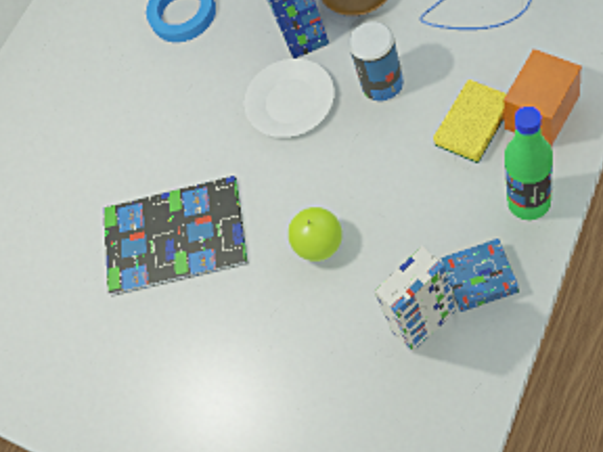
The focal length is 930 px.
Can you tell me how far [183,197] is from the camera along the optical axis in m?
1.404

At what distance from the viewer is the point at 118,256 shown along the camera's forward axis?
1387 mm

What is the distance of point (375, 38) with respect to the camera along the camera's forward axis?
4.302 feet

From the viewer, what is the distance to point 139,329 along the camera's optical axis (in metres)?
1.343

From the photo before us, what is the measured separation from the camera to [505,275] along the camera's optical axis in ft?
4.024

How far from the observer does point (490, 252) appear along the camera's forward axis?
4.082ft

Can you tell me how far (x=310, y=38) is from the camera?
144.6cm

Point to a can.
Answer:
(375,61)

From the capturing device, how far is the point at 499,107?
133.3 centimetres

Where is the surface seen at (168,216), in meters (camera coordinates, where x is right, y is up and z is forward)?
(-0.199, 0.015, 1.396)

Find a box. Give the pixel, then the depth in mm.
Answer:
(545, 93), 1261 mm
